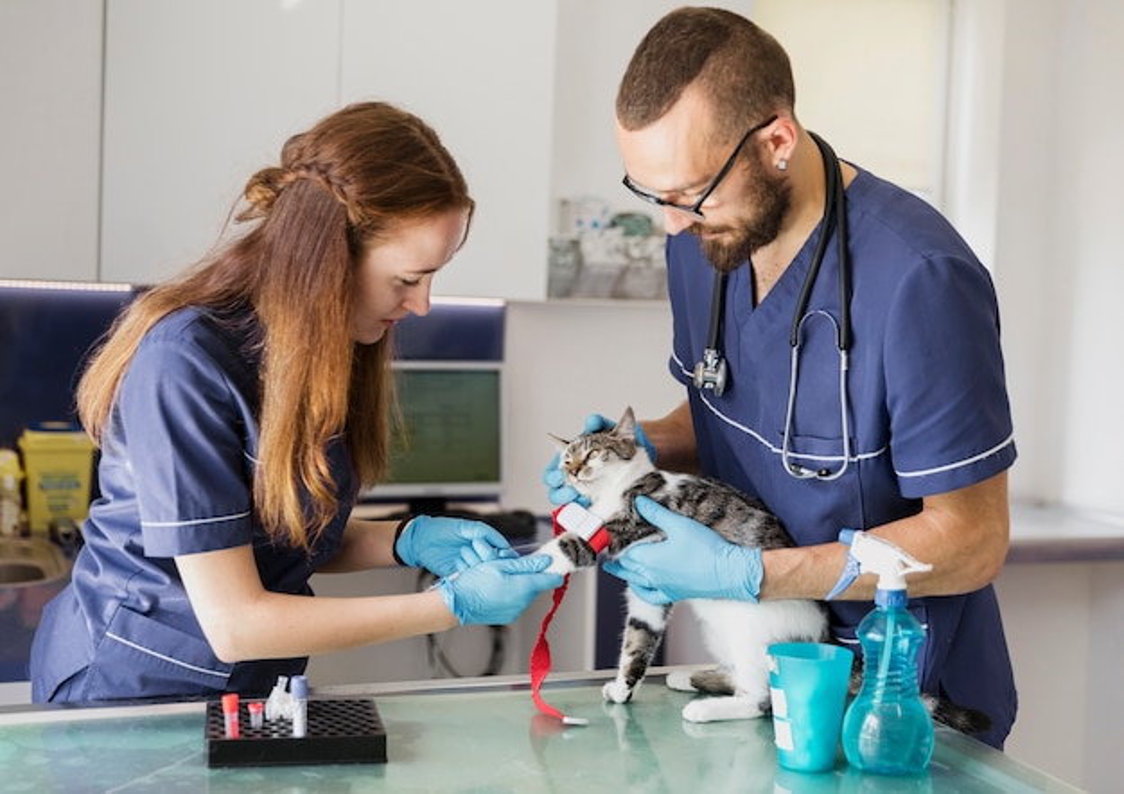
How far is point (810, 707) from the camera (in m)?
1.443
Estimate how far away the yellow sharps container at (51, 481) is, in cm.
322.7
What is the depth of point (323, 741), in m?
1.410
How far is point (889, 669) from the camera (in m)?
1.433
